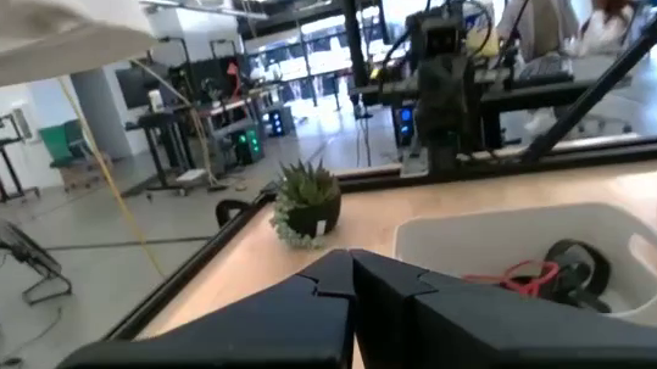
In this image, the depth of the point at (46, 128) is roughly 505 centimeters.
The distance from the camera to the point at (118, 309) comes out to 221 centimeters.
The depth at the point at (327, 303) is 6 centimeters.
